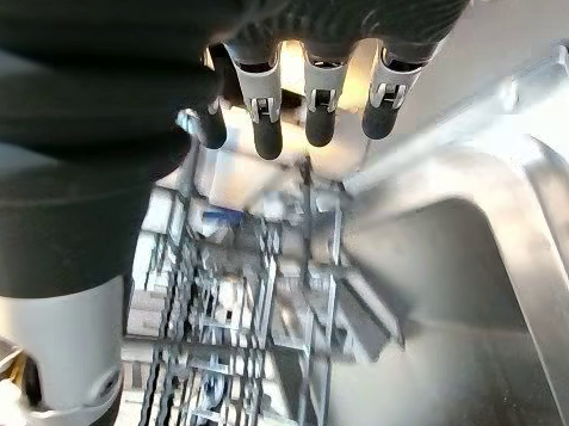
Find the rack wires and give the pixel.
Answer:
(259, 337)

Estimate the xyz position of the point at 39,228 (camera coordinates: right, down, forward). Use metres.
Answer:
(-0.043, 0.003, 0.064)

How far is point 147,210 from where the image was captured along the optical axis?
78 millimetres

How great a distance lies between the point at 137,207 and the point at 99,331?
0.114ft

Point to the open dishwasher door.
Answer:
[498,337]

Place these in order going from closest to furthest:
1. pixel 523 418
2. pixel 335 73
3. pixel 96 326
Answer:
pixel 96 326
pixel 335 73
pixel 523 418

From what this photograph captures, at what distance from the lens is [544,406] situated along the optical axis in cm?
21.9

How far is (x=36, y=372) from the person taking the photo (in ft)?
0.271

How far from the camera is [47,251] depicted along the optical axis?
67 mm

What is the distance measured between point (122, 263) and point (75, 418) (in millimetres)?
58

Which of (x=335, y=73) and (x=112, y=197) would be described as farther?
(x=335, y=73)

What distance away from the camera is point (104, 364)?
93 mm

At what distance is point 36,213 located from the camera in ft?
0.201

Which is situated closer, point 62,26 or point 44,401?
point 62,26

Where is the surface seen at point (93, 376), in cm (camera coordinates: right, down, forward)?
(-4.9, 4.2, 9.2)

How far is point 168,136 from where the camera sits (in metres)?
0.069

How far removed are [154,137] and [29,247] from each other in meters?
0.030

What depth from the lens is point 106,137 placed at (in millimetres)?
60
